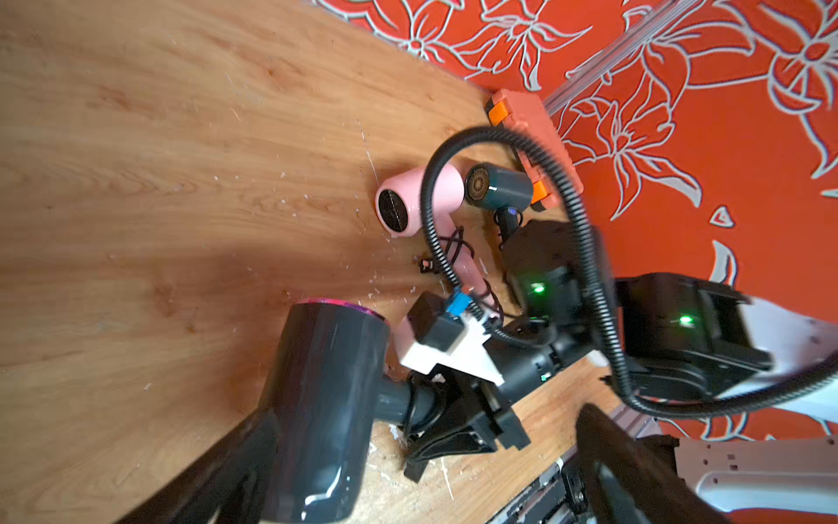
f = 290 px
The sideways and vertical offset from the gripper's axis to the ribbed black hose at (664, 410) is 7.2 inches right and 4.4 inches down.
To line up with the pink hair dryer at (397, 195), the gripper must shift left.
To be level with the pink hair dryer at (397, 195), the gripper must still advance 11.4 inches.
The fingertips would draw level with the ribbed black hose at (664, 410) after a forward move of 3.4 inches.
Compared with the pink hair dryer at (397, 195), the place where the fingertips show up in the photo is lower.
